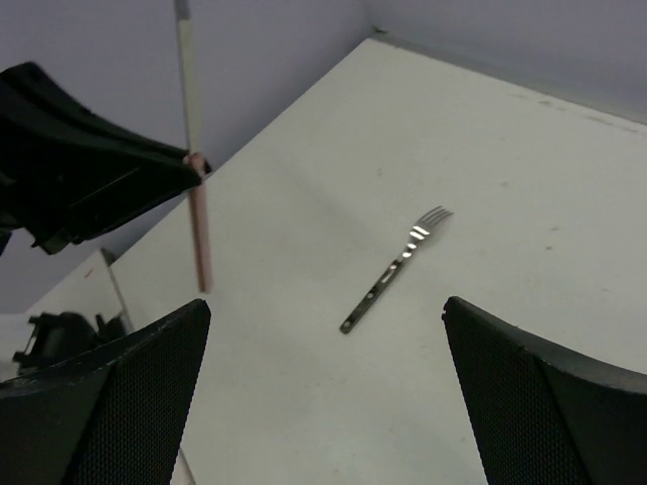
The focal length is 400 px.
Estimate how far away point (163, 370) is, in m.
0.106
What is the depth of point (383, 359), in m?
0.460
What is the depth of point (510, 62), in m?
0.627
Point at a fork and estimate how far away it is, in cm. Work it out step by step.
Location: (421, 232)
Edge pixels: (341, 325), (442, 208)
Span in the image = sqrt((442 - 341)^2 + (325 - 208)^2) = 155 px
True span ≈ 20.5 cm
Depth = focal length * true span / span in the image = 400 * 20.5 / 155 = 52.9 cm
